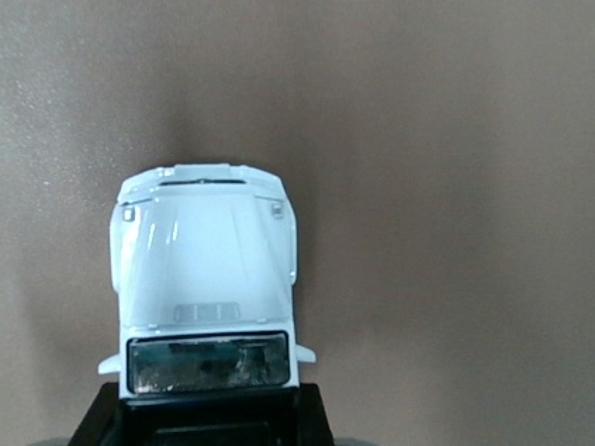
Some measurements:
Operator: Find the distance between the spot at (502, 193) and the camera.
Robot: about 184mm
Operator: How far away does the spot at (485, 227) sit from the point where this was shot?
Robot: about 185mm
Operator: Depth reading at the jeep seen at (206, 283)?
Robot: about 134mm
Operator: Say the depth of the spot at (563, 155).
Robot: about 186mm
